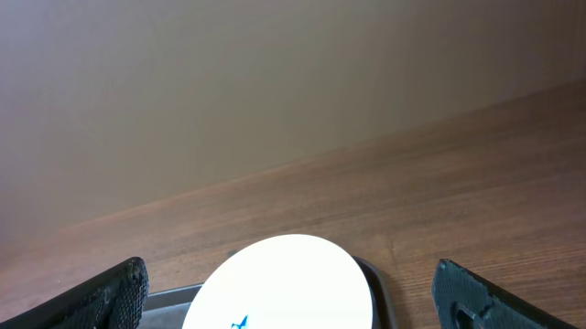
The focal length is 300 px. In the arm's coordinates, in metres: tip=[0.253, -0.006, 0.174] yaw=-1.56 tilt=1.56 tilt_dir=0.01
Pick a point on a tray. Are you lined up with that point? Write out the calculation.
Tray: at (380, 291)
Where the gripper would land, going straight down: below the picture
Error right in the picture: about 0.033 m
Error up in the picture: about 0.138 m
Picture right, in the arm's axes = (cos(yaw), sin(yaw)) = (cos(-1.56), sin(-1.56)) = (0.011, -1.000)
Picture up, in the arm's axes = (-sin(yaw), cos(yaw)) = (1.000, 0.011)
Move = error right * picture right + error up * picture up = 0.033 * (0.011, -1.000) + 0.138 * (1.000, 0.011) = (0.138, -0.031) m
New position = tip + move = (0.253, -0.006) + (0.138, -0.031) = (0.391, -0.037) m
Length of the move = sqrt(0.138^2 + (-0.031)^2) = 0.141 m
Lined up (within 0.02 m)? 0.141 >= 0.02, so no
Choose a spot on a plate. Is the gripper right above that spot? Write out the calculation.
Plate: at (282, 283)
Where the gripper would land, going straight down: below the picture
Error right in the picture: about -0.064 m
Error up in the picture: about 0.165 m
Picture right, in the arm's axes = (cos(yaw), sin(yaw)) = (cos(-1.56), sin(-1.56)) = (0.011, -1.000)
Picture up, in the arm's axes = (-sin(yaw), cos(yaw)) = (1.000, 0.011)
Move = error right * picture right + error up * picture up = -0.064 * (0.011, -1.000) + 0.165 * (1.000, 0.011) = (0.164, 0.066) m
New position = tip + move = (0.253, -0.006) + (0.164, 0.066) = (0.417, 0.060) m
Length of the move = sqrt(0.164^2 + 0.066^2) = 0.177 m
Lined up (within 0.02 m)? 0.177 >= 0.02, so no
